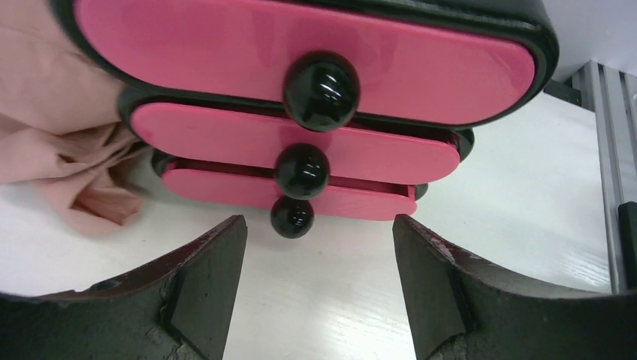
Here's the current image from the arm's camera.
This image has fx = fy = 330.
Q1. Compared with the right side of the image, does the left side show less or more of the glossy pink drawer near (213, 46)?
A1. more

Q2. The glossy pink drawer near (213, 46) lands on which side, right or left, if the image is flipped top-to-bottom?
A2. left

